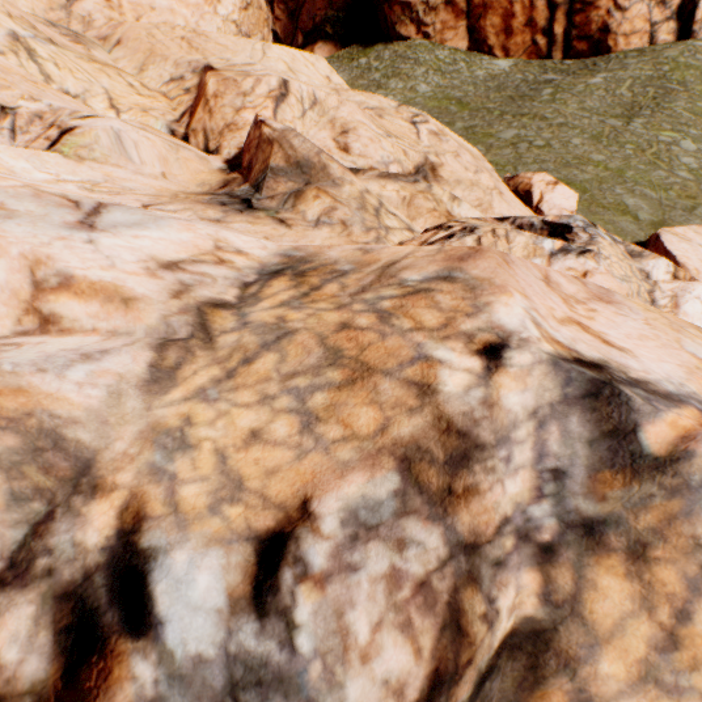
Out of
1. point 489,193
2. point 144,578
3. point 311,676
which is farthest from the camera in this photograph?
point 489,193

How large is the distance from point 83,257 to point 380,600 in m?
3.67

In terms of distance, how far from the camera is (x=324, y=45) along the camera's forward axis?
3872cm

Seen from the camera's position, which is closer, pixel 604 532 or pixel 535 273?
pixel 604 532

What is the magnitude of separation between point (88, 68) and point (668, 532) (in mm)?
21717

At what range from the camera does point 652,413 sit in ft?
9.09

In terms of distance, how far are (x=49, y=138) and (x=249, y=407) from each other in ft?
41.0

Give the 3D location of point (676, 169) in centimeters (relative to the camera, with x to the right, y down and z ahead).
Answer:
(1520, -845, 1950)

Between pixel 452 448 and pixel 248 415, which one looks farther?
pixel 248 415

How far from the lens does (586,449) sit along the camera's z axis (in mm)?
2826

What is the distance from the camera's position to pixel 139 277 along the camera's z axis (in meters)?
3.85

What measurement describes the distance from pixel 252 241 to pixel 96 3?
3180cm

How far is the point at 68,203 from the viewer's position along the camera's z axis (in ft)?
13.8

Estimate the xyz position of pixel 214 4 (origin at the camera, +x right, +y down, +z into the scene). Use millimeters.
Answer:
(-8561, -21686, 27025)

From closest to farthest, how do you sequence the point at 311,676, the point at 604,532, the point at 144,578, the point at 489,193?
the point at 311,676 < the point at 144,578 < the point at 604,532 < the point at 489,193

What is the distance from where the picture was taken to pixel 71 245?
3.82 meters

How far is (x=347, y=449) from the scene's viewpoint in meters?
2.63

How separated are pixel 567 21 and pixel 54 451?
4190 centimetres

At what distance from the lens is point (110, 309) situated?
3623 millimetres

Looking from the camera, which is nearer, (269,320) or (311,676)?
(311,676)

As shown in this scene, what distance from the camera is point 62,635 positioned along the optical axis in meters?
2.18

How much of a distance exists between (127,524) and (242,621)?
958 millimetres

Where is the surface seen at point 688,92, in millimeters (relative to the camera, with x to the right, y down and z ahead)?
(20370, -15586, 25323)
